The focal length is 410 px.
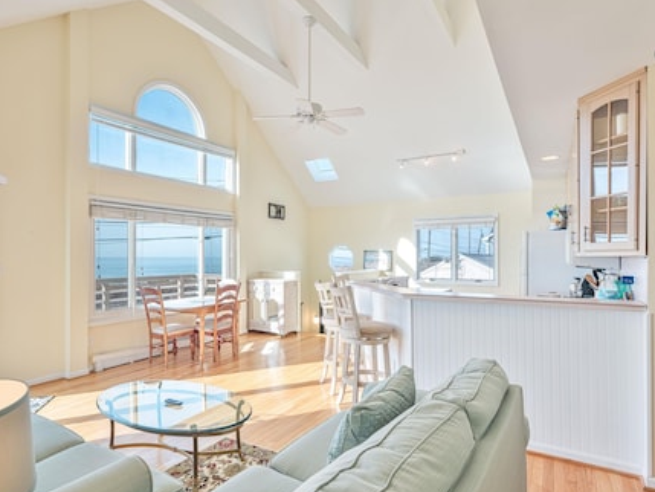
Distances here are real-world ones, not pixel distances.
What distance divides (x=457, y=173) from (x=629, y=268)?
3.69m

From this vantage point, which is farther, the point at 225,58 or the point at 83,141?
the point at 225,58

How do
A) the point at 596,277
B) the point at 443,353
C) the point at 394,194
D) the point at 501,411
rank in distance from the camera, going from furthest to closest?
the point at 394,194 > the point at 596,277 > the point at 443,353 > the point at 501,411

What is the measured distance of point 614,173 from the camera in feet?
8.71

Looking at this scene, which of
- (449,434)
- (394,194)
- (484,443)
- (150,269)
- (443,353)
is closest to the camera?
(449,434)

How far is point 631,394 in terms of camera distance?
242cm

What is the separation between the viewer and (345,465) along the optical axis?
2.86ft

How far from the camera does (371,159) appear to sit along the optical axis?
669cm

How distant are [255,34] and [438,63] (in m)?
2.37

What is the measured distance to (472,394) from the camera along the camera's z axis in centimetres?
131

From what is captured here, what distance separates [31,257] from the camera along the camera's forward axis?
13.2 feet

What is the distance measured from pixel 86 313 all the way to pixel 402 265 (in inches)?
200

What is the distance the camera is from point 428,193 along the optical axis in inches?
284

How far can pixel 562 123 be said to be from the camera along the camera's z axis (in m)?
3.40

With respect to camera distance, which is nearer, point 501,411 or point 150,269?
point 501,411

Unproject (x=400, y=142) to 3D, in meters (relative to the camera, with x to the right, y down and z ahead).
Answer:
(1.09, -1.54, 6.20)

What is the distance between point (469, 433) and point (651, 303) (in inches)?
73.6

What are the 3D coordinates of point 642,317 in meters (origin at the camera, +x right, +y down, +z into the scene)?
(1.79, 0.41, 2.39)

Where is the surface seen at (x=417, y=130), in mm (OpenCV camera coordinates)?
(1274, -1643, 5906)

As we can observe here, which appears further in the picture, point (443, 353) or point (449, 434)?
point (443, 353)

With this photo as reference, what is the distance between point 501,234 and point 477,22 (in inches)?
134

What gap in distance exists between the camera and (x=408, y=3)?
446 centimetres

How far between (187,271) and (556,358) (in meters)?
4.83
